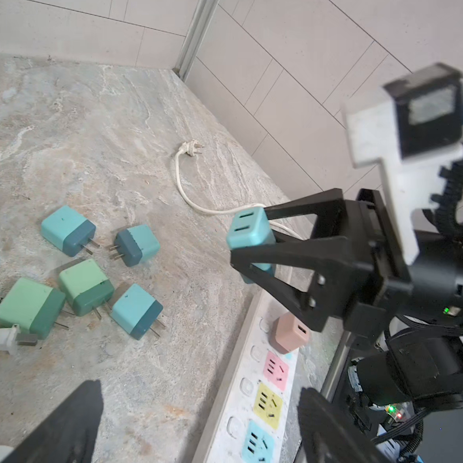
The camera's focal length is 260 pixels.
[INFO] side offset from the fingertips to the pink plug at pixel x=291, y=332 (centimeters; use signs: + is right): 11.5
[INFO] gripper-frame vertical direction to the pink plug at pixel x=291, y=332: down
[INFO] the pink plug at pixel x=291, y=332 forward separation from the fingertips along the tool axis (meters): 0.180
